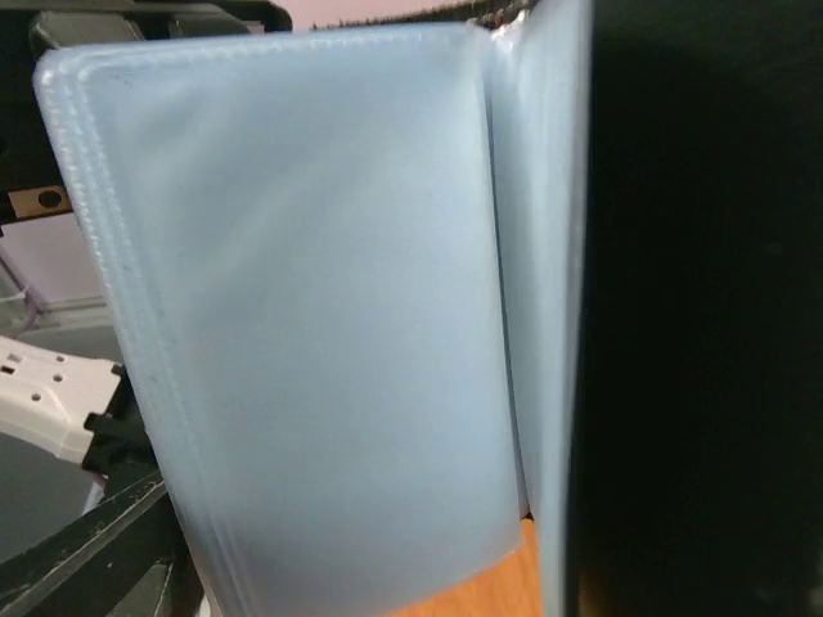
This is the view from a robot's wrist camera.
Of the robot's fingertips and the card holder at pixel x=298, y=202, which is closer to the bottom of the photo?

the robot's fingertips

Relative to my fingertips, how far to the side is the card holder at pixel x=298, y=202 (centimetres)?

left by 1.6 centimetres

